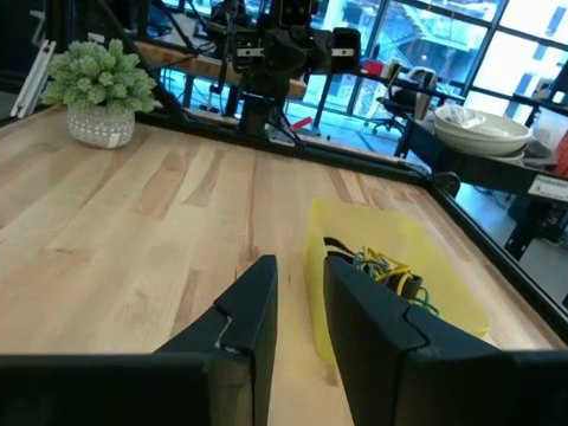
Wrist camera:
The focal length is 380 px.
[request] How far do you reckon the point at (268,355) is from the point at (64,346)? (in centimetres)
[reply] Roughly 24.7 centimetres
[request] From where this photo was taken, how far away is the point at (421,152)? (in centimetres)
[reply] Roughly 144.2 centimetres
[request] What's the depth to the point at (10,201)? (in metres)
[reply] Roughly 0.386 metres
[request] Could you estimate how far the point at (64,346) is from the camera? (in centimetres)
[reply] Roughly 25.8 centimetres
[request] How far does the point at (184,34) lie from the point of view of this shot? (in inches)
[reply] Roughly 68.6 inches
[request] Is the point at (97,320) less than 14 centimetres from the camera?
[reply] No
